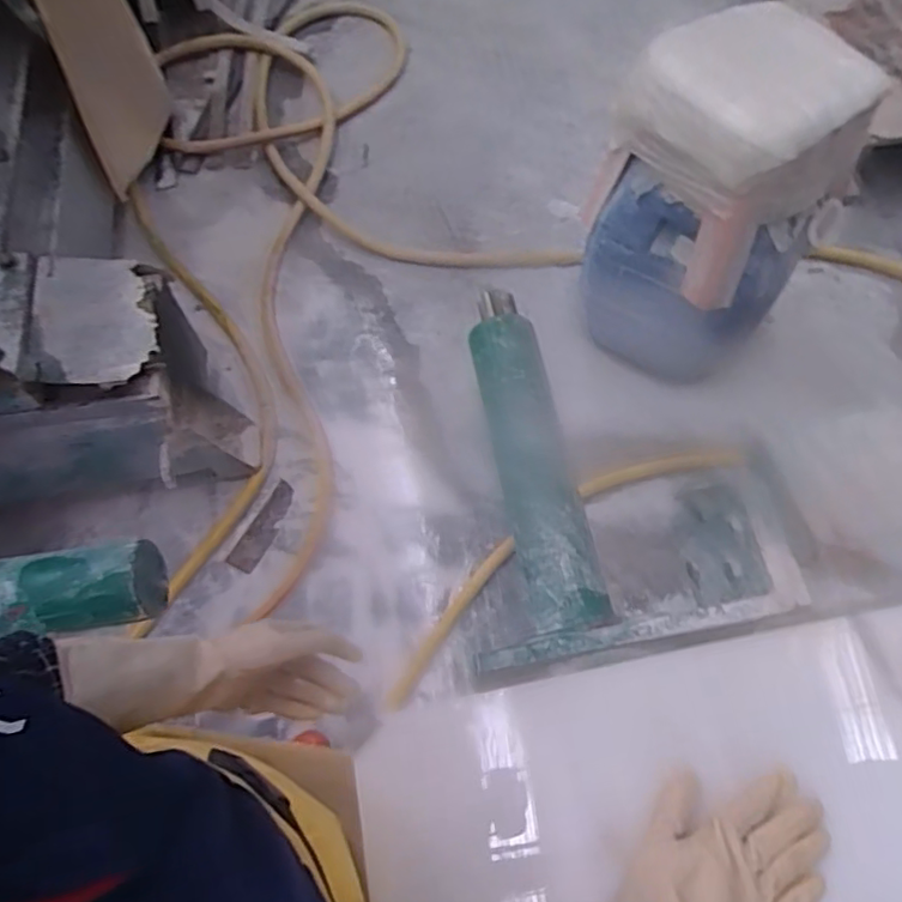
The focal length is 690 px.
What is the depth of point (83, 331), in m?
1.154
